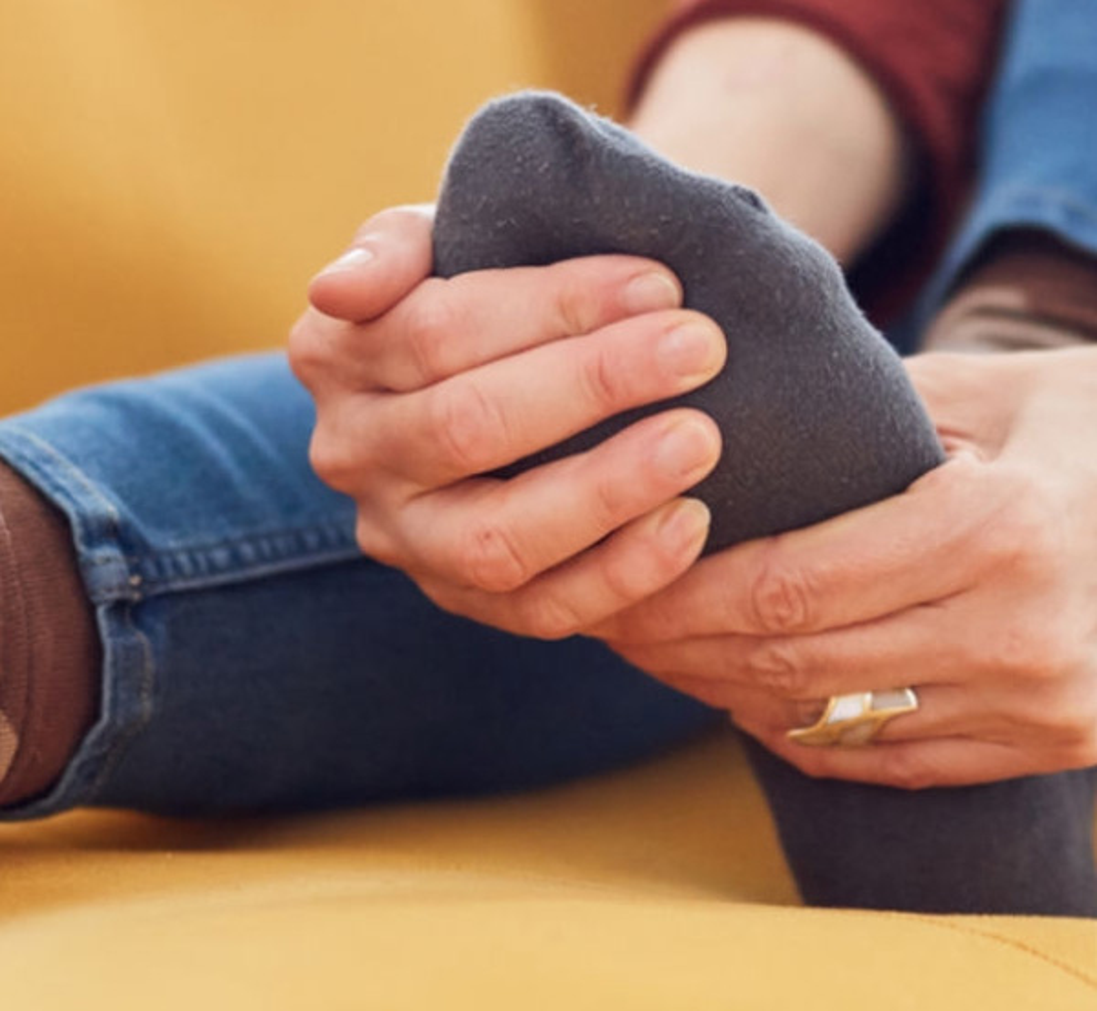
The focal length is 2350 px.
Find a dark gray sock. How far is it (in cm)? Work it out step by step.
Pixel: (732, 273)
Opposite edges: (479, 116), (907, 485)
Apparent span = √((907 − 479)² + (485 − 116)²) = 565 px
True span ≈ 12.4 cm
Depth = focal length × true span ÷ apparent span = 2350 × 12.4 ÷ 565 = 51.6 cm
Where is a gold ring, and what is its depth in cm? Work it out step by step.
Pixel: (856, 717)
Opposite edges: (790, 739), (916, 695)
Apparent span = √((916 − 790)² + (739 − 695)²) = 133 px
True span ≈ 3.2 cm
Depth = focal length × true span ÷ apparent span = 2350 × 3.2 ÷ 133 = 56.5 cm
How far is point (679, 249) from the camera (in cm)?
50.8
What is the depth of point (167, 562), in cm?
56.9
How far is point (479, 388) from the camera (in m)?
0.518
